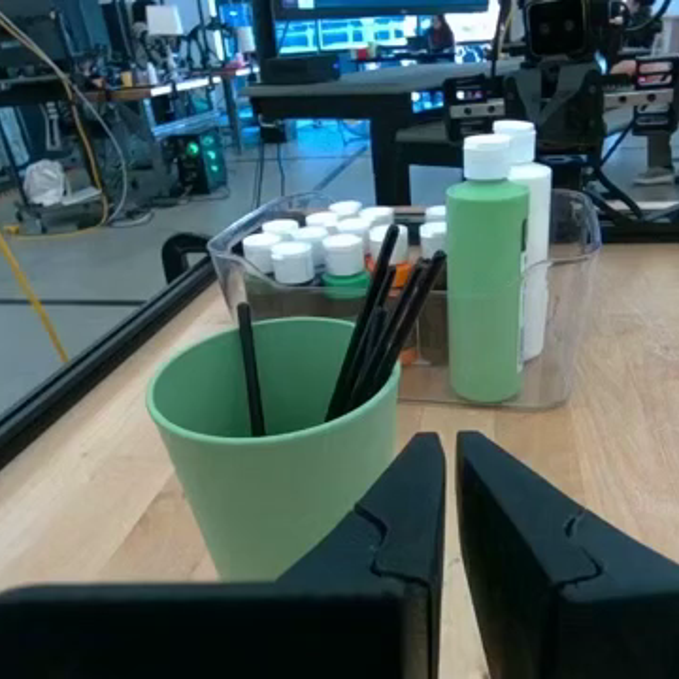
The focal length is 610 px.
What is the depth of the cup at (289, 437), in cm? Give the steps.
Real size: about 7.5 cm
Opposite edges: (182, 483), (397, 391)
Size in the image = sqrt((397 - 182)^2 + (483 - 391)^2) = 234 px
Distance from the camera = focal length * real size / size in the image = 610 * 7.5 / 234 = 19.6 cm
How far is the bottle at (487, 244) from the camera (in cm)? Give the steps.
Real size: about 16.4 cm
Opposite edges: (487, 134), (487, 402)
Size in the image = 402 - 134 = 268 px
Distance from the camera = focal length * real size / size in the image = 610 * 16.4 / 268 = 37.3 cm
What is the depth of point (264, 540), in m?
0.198
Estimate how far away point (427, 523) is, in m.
0.072
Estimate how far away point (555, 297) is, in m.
0.370
